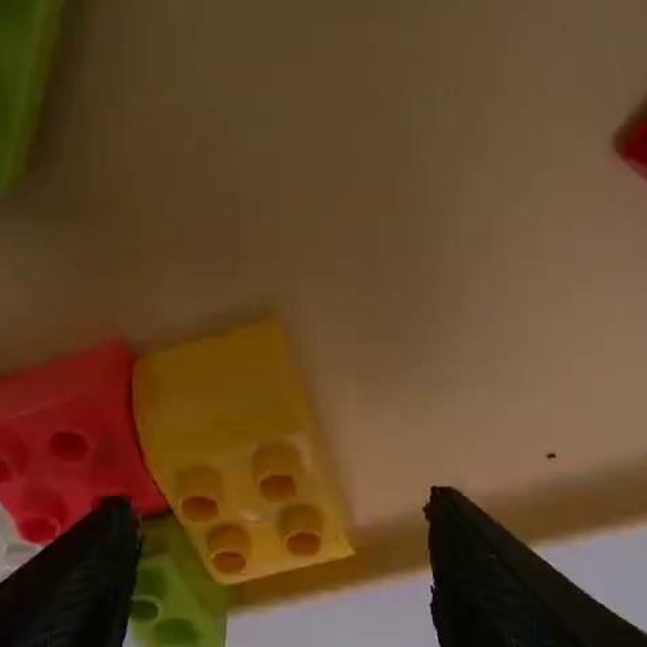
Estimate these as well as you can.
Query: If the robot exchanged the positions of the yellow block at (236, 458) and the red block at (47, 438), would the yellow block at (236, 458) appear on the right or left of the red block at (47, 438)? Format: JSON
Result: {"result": "left"}
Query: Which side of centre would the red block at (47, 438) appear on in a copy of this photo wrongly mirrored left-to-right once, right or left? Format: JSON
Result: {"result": "right"}
